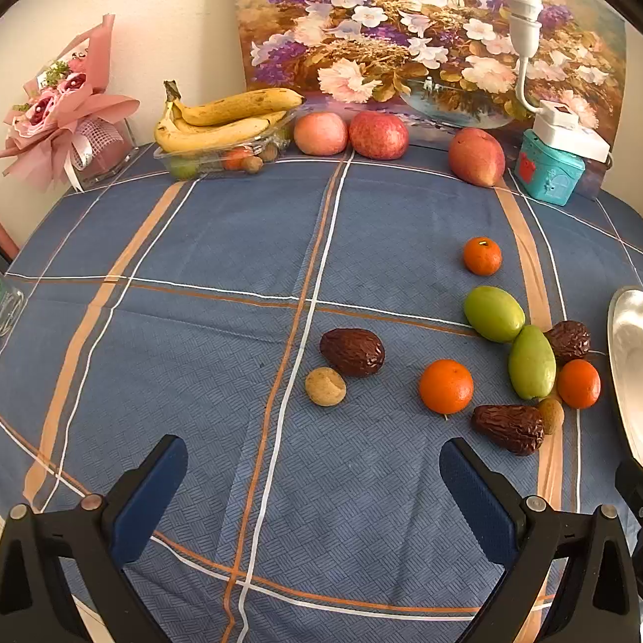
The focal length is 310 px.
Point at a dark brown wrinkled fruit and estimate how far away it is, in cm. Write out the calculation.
Position in the image: (353, 351)
Edges: (321, 352), (384, 352)
Size in the image = 384 - 321 = 63 px
Real size: about 4.3 cm
Depth = focal length * real size / size in the image = 310 * 4.3 / 63 = 21.2 cm
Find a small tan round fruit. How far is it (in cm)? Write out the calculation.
Position in the image: (326, 387)
Edges: (314, 369), (336, 404)
Size in the image = sqrt((336 - 314)^2 + (404 - 369)^2) = 41 px
Real size: about 2.7 cm
Depth = focal length * real size / size in the image = 310 * 2.7 / 41 = 20.4 cm
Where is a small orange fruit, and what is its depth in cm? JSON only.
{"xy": [482, 253], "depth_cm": 22.5}
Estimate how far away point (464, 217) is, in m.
0.274
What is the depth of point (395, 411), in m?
0.199
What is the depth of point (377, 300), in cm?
24.1
